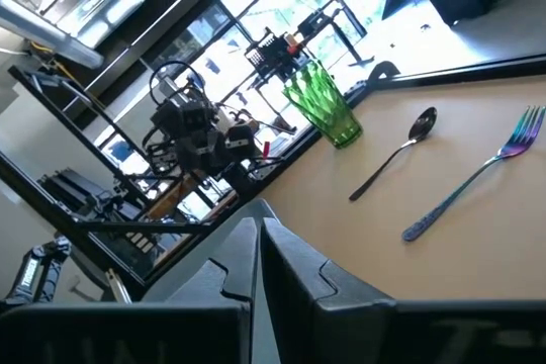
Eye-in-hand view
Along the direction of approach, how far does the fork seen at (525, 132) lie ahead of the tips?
Close to 0.208 m.
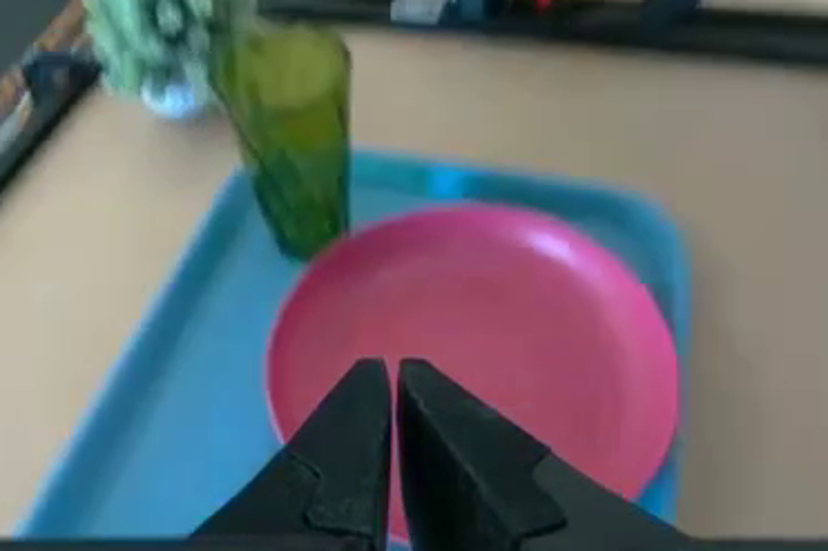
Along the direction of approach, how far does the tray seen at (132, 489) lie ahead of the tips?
Close to 0.283 m.
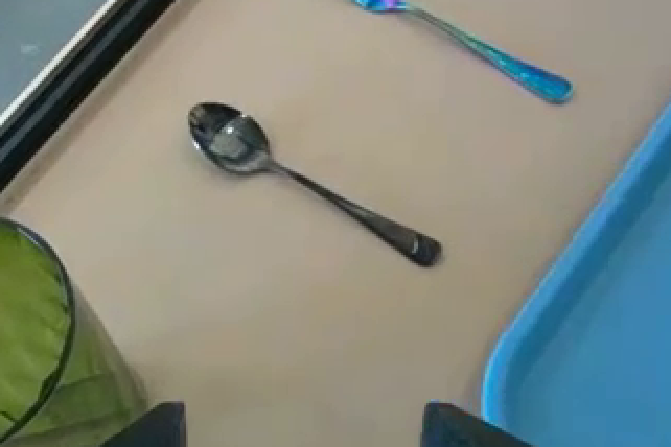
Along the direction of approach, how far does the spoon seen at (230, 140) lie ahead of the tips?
Close to 0.327 m.
